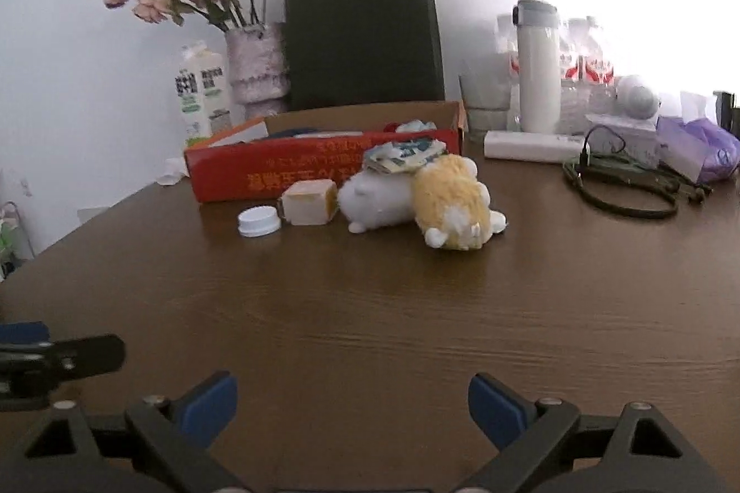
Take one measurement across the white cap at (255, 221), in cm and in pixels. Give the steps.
Real size ≈ 4.0 cm
Opposite edges: (238, 225), (278, 216)
Apparent size = √((278 - 238)² + (225 - 216)²) = 41 px
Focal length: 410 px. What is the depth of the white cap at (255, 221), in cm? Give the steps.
Depth = focal length · real size / apparent size = 410 · 4.0 / 41 = 40.0 cm
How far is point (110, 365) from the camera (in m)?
0.17
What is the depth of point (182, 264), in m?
0.36
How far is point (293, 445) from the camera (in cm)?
18.0
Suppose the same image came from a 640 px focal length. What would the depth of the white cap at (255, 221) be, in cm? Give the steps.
Depth = focal length · real size / apparent size = 640 · 4.0 / 41 = 62.4 cm
